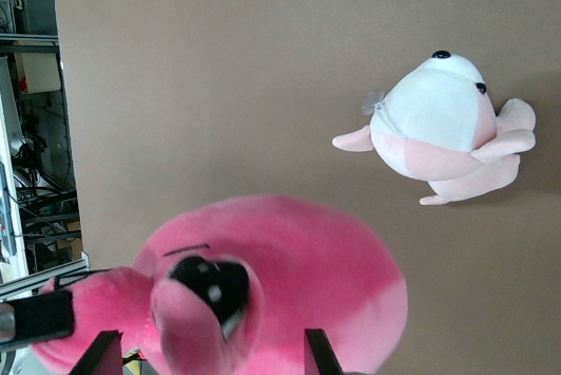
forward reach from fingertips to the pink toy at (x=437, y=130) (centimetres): 18.4
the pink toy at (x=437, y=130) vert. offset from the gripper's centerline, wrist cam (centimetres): up by 9.2
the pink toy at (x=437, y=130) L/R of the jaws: right
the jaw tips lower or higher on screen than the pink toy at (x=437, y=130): lower
